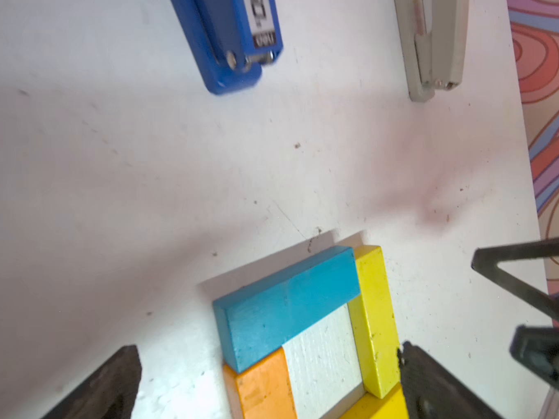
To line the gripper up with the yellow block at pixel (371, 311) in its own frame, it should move 7cm to the right and 5cm down.
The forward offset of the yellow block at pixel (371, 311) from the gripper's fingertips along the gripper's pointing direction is 7cm.
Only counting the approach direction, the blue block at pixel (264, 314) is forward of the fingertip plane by 3cm.
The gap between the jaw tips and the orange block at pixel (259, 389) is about 4cm.
